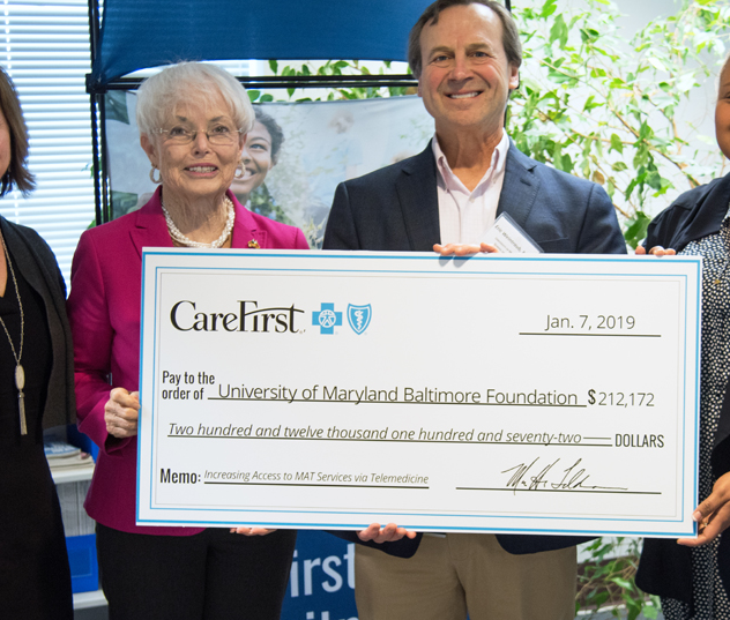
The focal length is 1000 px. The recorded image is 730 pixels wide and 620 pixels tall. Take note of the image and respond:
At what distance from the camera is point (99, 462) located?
6.19ft

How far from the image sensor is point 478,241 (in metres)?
1.89

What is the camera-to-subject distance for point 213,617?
1.88 meters

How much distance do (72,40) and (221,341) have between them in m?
2.52

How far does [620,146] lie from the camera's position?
299cm

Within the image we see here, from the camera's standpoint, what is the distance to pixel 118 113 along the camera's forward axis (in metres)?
2.23

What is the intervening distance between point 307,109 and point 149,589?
3.89 feet

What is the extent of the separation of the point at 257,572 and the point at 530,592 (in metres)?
0.52

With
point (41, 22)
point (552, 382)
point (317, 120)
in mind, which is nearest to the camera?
point (552, 382)

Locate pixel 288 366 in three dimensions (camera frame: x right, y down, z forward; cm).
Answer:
(-13, 10, 169)

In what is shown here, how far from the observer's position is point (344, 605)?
8.02 feet

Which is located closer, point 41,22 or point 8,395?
point 8,395

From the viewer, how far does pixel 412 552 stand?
1864 mm

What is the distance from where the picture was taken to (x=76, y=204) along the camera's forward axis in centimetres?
387

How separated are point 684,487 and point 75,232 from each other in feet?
9.33

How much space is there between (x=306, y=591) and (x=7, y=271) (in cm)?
107

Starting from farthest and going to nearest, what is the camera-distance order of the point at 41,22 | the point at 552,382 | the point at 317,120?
the point at 41,22, the point at 317,120, the point at 552,382

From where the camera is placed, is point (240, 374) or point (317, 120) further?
point (317, 120)

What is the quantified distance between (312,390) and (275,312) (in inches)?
5.8

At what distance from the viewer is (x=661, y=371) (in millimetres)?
1645

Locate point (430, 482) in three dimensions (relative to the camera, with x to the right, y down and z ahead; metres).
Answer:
(0.11, 0.29, 1.67)

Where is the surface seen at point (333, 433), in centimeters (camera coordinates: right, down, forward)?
(-5, 21, 168)

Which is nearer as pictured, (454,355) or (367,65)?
(454,355)
